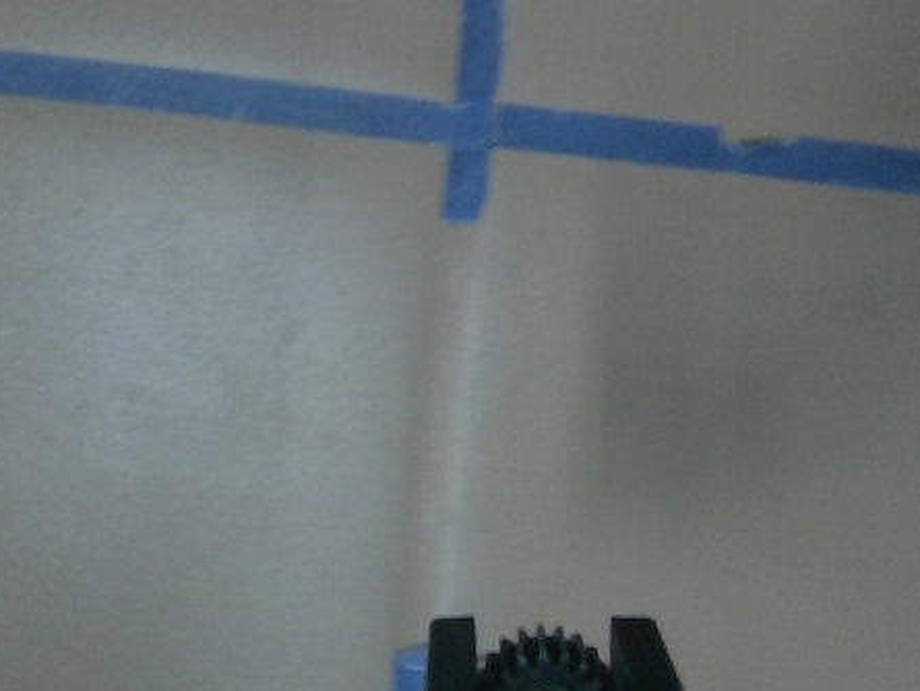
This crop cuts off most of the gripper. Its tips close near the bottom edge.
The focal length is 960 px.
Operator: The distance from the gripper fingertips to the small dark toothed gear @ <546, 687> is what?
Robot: Looks like 21 mm.
